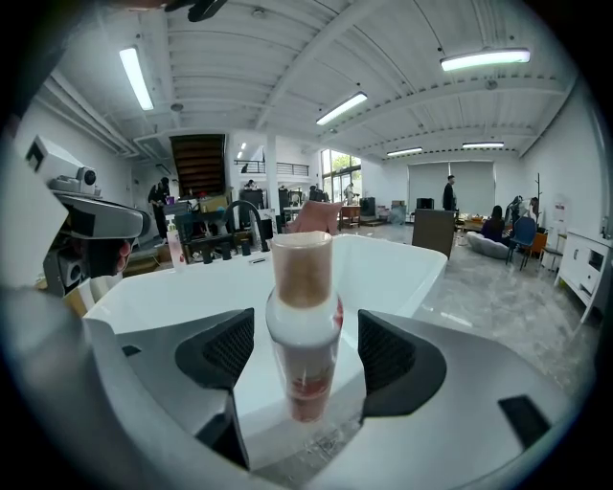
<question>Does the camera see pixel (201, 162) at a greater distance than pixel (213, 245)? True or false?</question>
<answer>true</answer>
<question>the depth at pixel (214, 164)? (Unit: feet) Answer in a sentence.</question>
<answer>In camera coordinates, pixel (214, 164) has a depth of 11 feet.</answer>
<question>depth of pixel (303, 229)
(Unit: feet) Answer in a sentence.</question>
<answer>Along the camera's viewing axis, pixel (303, 229) is 6 feet out.</answer>
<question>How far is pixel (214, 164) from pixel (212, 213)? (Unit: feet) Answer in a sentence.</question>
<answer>Going straight from pixel (214, 164) to pixel (212, 213) covers 7 feet.</answer>
